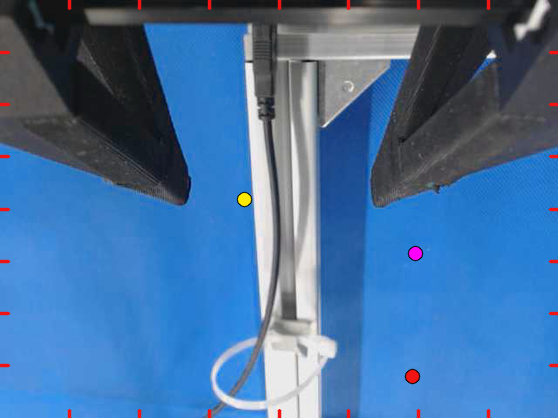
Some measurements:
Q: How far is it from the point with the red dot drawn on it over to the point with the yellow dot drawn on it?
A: Around 148 millimeters, point to point.
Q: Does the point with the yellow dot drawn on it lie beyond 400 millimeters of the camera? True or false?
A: false
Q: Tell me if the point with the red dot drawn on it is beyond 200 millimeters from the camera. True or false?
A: true
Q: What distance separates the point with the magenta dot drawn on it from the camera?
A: I'd say 289 millimeters.
